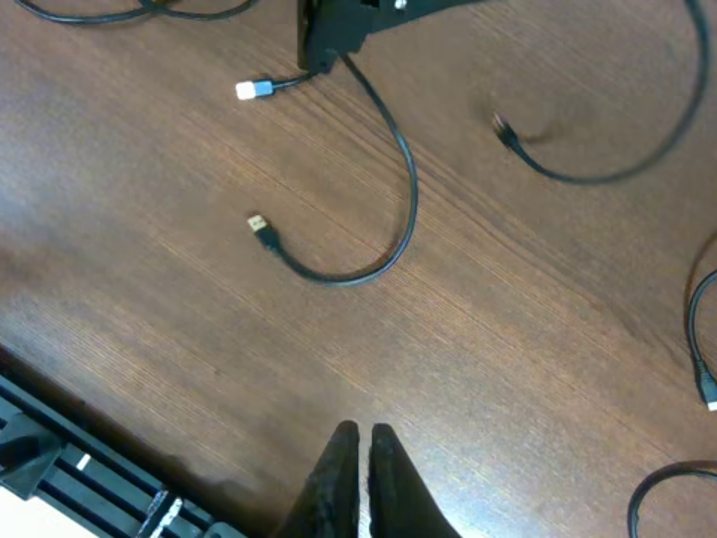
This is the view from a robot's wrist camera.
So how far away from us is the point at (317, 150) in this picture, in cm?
44.3 cm
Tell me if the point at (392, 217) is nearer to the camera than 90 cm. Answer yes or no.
yes
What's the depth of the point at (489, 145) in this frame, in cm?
45.5 cm
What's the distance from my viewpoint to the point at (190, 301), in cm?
42.1 cm
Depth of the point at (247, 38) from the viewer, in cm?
45.2 cm
